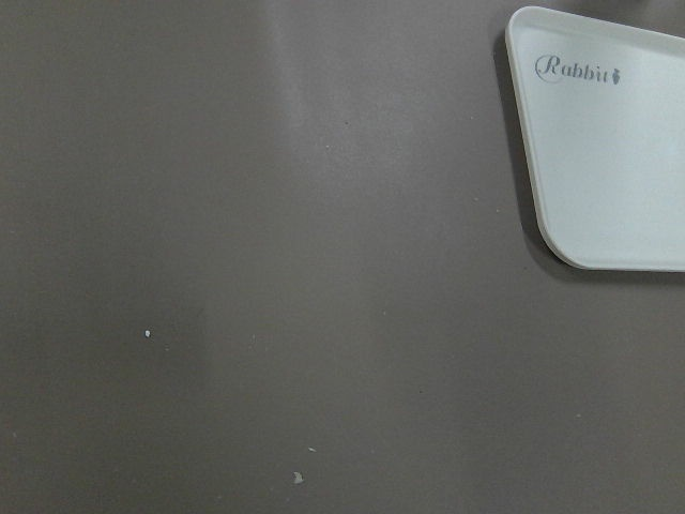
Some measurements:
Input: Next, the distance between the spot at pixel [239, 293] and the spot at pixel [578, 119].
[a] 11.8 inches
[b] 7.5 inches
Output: [a] 11.8 inches
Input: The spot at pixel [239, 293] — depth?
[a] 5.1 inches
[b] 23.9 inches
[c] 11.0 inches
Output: [c] 11.0 inches
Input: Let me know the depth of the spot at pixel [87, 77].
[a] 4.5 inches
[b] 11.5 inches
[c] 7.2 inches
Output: [b] 11.5 inches
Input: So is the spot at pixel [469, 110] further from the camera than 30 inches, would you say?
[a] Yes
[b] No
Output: [b] No
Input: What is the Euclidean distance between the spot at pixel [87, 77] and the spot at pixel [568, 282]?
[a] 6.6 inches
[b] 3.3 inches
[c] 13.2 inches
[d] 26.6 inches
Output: [c] 13.2 inches
